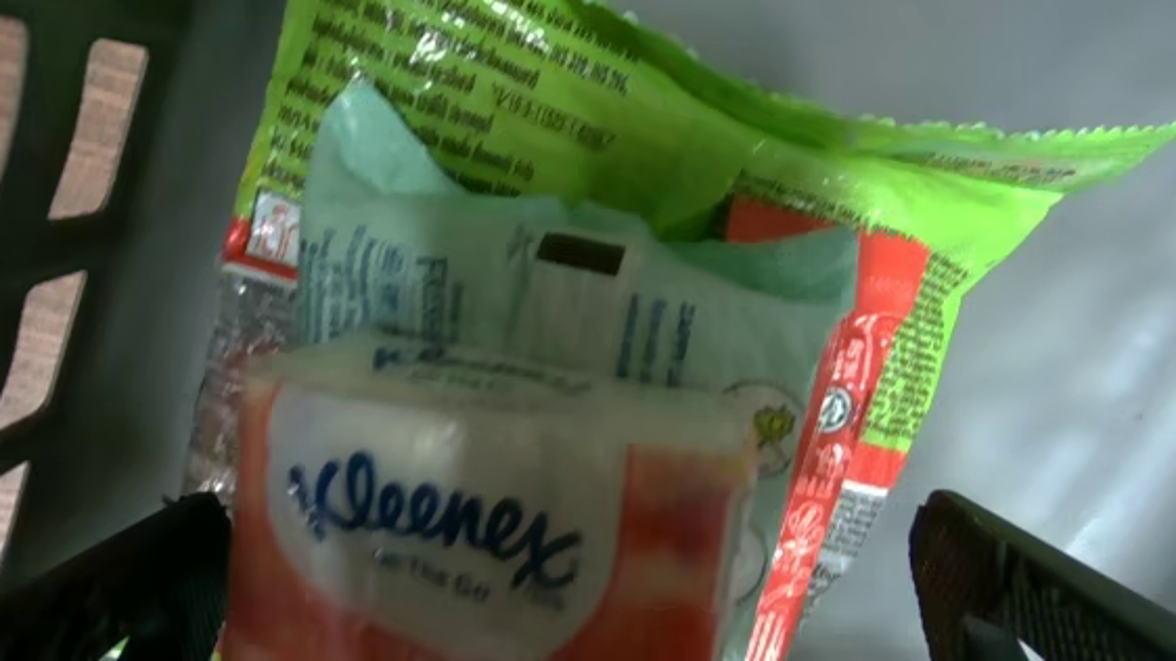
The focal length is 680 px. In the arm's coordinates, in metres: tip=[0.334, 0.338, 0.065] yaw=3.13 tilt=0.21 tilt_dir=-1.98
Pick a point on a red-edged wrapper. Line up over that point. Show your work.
Red-edged wrapper: at (856, 429)
Going straight down, the gripper lands at: (551, 387)
Offset right in the picture ~ 0.052 m
Offset up in the picture ~ 0.003 m
Picture right, in the arm's axes = (cos(yaw), sin(yaw)) = (cos(3.13), sin(3.13)) = (-1.000, 0.012)
Picture up, in the arm's axes = (-sin(yaw), cos(yaw)) = (-0.012, -1.000)
Move = offset right * picture right + offset up * picture up = 0.052 * (-1.000, 0.012) + 0.003 * (-0.012, -1.000) = (-0.052, -0.002) m
Target = tip + move = (0.334, 0.338) + (-0.052, -0.002) = (0.282, 0.336) m
Distance to move = sqrt((-0.052)**2 + (-0.002)**2) = 0.052 m
Lined up before moving (within 0.02 m)? 0.052 >= 0.02, so no
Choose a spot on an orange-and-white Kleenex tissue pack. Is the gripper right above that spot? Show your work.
Orange-and-white Kleenex tissue pack: at (490, 515)
Going straight down, the gripper lands at: (551, 387)
Offset right in the picture ~ -0.009 m
Offset up in the picture ~ 0.019 m (measured in the arm's xy plane; from this camera angle, the point appears below the landing spot)
Picture right, in the arm's axes = (cos(yaw), sin(yaw)) = (cos(3.13), sin(3.13)) = (-1.000, 0.012)
Picture up, in the arm's axes = (-sin(yaw), cos(yaw)) = (-0.012, -1.000)
Move = offset right * picture right + offset up * picture up = -0.009 * (-1.000, 0.012) + 0.019 * (-0.012, -1.000) = (0.009, -0.019) m
Target = tip + move = (0.334, 0.338) + (0.009, -0.019) = (0.343, 0.319) m
Distance to move = sqrt(0.009**2 + (-0.019)**2) = 0.021 m
Lined up (within 0.02 m)? 0.021 >= 0.02, so no
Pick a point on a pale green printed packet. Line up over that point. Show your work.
Pale green printed packet: at (511, 295)
Going straight down, the gripper lands at: (551, 387)
Offset right in the picture ~ -0.007 m
Offset up in the picture ~ 0.035 m
Picture right, in the arm's axes = (cos(yaw), sin(yaw)) = (cos(3.13), sin(3.13)) = (-1.000, 0.012)
Picture up, in the arm's axes = (-sin(yaw), cos(yaw)) = (-0.012, -1.000)
Move = offset right * picture right + offset up * picture up = -0.007 * (-1.000, 0.012) + 0.035 * (-0.012, -1.000) = (0.007, -0.035) m
Target = tip + move = (0.334, 0.338) + (0.007, -0.035) = (0.341, 0.303) m
Distance to move = sqrt(0.007**2 + (-0.035)**2) = 0.036 m
Lined up before moving (within 0.02 m)? 0.036 >= 0.02, so no
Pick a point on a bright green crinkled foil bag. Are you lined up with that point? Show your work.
Bright green crinkled foil bag: at (530, 53)
Going straight down, the gripper lands at: (551, 387)
Offset right in the picture ~ -0.005 m
Offset up in the picture ~ 0.064 m
Picture right, in the arm's axes = (cos(yaw), sin(yaw)) = (cos(3.13), sin(3.13)) = (-1.000, 0.012)
Picture up, in the arm's axes = (-sin(yaw), cos(yaw)) = (-0.012, -1.000)
Move = offset right * picture right + offset up * picture up = -0.005 * (-1.000, 0.012) + 0.064 * (-0.012, -1.000) = (0.004, -0.064) m
Target = tip + move = (0.334, 0.338) + (0.004, -0.064) = (0.338, 0.274) m
Distance to move = sqrt(0.004**2 + (-0.064)**2) = 0.064 m
Lined up (within 0.02 m)? 0.064 >= 0.02, so no
